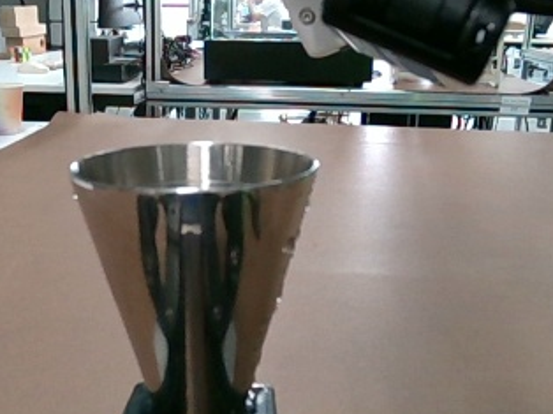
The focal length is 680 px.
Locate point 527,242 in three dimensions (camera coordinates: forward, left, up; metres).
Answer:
(0.701, -0.253, -0.035)

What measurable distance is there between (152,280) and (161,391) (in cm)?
2.8

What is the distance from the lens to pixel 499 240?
27.71 inches

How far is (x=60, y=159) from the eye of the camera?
0.987 metres

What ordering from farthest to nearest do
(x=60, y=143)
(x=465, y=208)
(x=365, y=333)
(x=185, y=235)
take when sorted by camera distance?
(x=60, y=143), (x=465, y=208), (x=365, y=333), (x=185, y=235)

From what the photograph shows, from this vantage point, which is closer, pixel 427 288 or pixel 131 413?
pixel 131 413

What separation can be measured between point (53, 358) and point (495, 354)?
29.7cm

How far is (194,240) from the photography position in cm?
11.8

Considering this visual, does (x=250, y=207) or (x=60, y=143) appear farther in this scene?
(x=60, y=143)

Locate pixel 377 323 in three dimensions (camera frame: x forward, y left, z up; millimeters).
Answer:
(515, -75, -86)

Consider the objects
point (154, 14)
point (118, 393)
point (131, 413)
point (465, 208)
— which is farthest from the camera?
point (154, 14)

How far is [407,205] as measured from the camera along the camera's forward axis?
812mm

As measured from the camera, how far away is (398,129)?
4.238ft

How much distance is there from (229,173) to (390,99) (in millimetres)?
1790

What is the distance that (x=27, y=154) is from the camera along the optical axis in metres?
1.008

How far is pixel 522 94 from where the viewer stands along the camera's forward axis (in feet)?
6.337

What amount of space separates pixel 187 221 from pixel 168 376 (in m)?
0.036

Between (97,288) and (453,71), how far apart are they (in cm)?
40.5

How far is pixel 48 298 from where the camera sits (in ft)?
1.747

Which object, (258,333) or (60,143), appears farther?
(60,143)

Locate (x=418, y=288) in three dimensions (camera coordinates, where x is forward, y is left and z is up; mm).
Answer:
(580, -118, -68)

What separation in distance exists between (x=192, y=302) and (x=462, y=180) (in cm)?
86.5

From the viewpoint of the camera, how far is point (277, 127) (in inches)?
50.44
